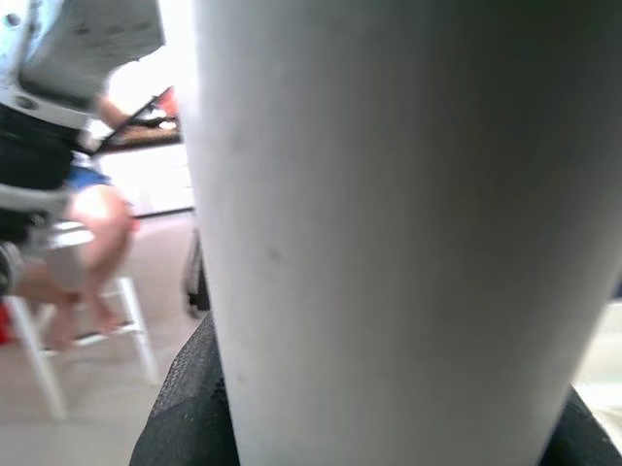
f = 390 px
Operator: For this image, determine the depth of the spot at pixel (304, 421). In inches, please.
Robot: 2.4
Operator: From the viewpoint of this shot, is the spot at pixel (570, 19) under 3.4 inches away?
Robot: Yes.
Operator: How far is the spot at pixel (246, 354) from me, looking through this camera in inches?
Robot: 2.3
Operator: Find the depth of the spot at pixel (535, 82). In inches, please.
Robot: 1.6
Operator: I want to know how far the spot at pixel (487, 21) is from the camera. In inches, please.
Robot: 1.5
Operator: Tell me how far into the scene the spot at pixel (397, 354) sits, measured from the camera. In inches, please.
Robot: 2.1
